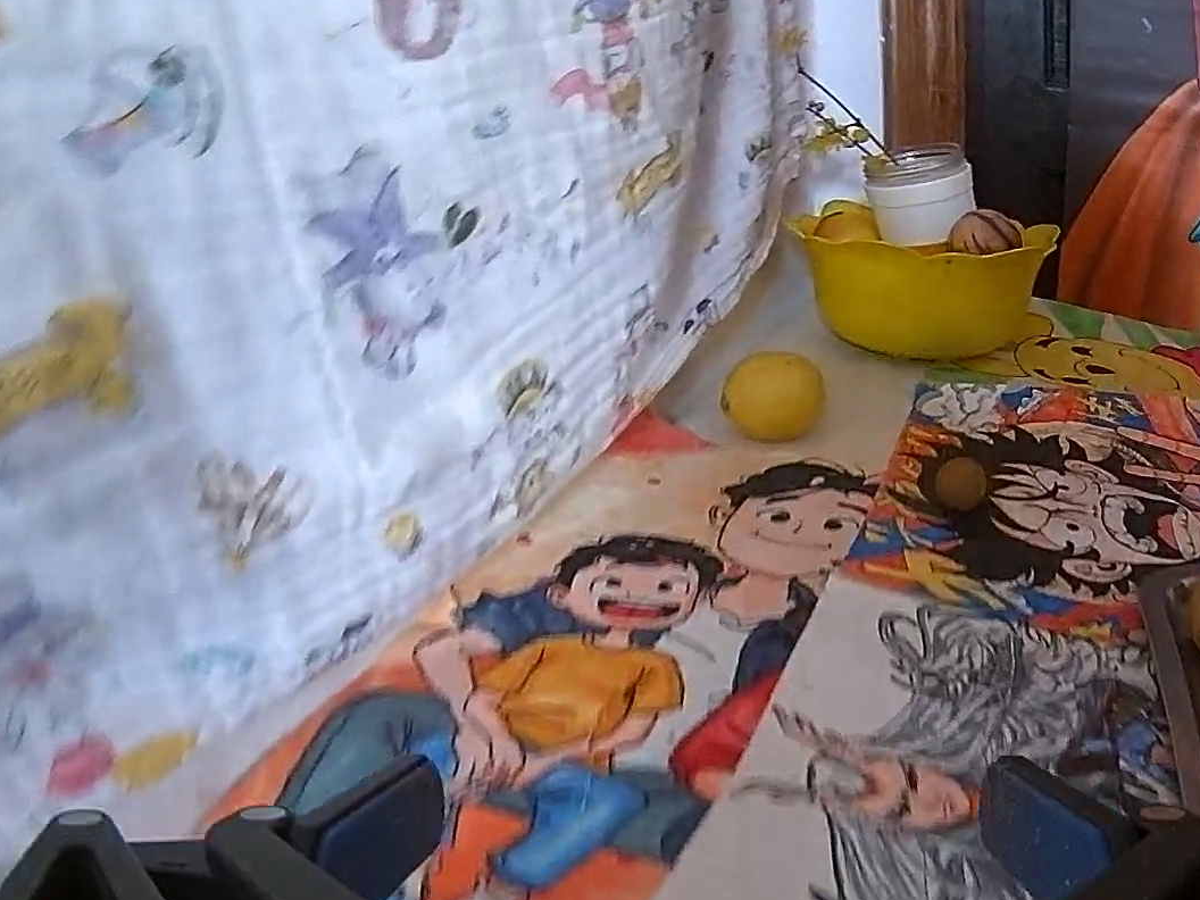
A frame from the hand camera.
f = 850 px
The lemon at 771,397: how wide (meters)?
0.061 meters
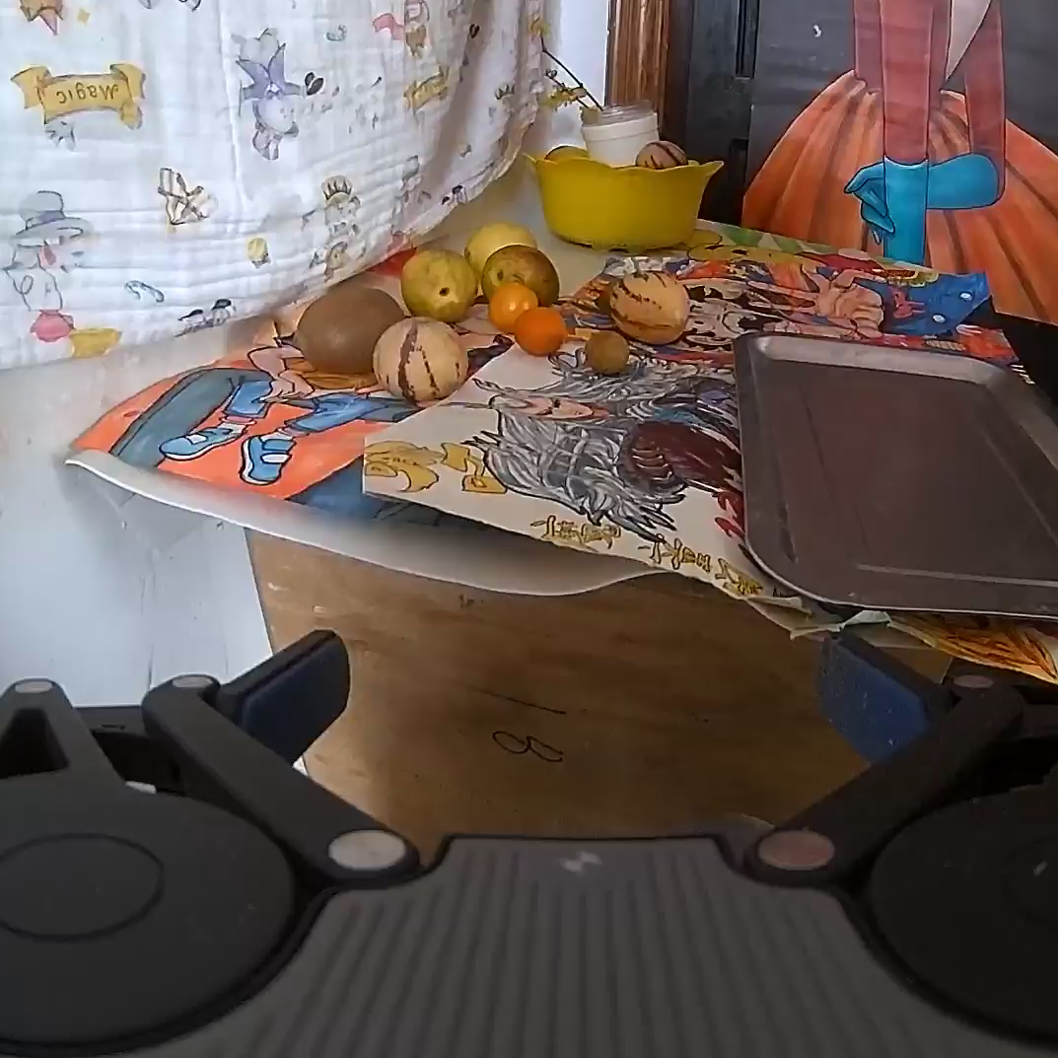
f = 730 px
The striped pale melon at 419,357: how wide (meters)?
0.046 meters
